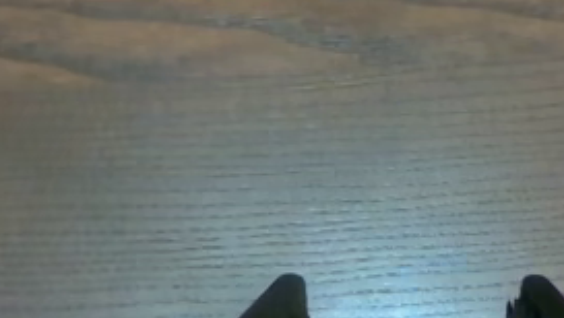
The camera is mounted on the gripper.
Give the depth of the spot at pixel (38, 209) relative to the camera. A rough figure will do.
Approximately 242 mm.
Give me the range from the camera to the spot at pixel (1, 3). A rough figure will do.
Approximately 228 mm.
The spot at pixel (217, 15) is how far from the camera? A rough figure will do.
Approximately 225 mm.
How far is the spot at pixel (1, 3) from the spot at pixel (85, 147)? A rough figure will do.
Approximately 53 mm.
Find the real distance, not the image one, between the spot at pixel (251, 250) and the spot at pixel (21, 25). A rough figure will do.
Approximately 105 mm.
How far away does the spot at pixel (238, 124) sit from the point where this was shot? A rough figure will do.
Approximately 232 mm.
